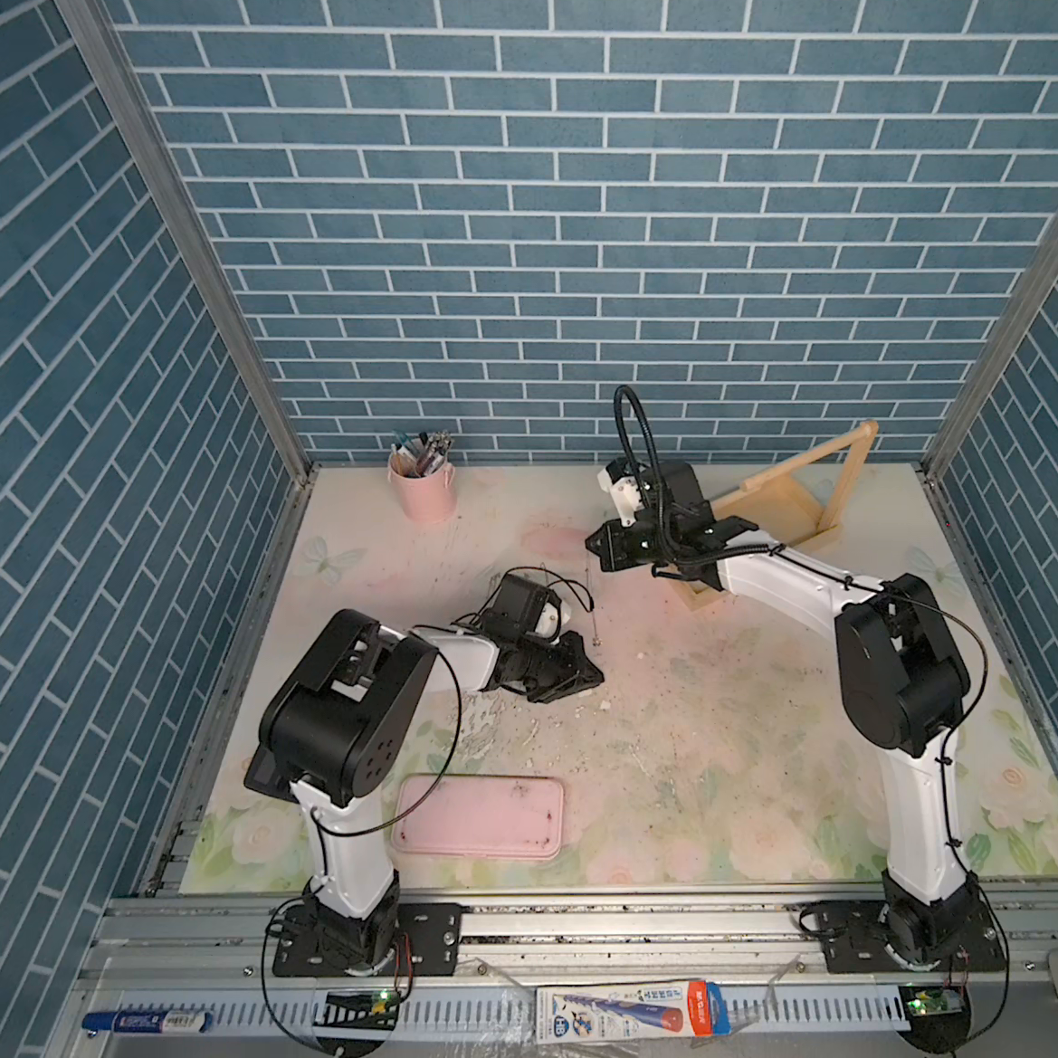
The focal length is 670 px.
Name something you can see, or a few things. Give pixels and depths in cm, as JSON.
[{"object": "pens in cup", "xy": [426, 452], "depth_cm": 102.0}]
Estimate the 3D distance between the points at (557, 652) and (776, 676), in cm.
33.4
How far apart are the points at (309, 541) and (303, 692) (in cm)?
66.2
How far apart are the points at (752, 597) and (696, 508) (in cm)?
13.8
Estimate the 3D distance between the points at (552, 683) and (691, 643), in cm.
24.5
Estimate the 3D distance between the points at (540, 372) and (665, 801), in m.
0.69
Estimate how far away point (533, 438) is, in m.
1.23
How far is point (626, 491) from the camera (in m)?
0.89
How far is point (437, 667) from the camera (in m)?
0.56
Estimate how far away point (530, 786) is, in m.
0.84
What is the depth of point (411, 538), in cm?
113.2
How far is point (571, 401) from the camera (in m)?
1.16
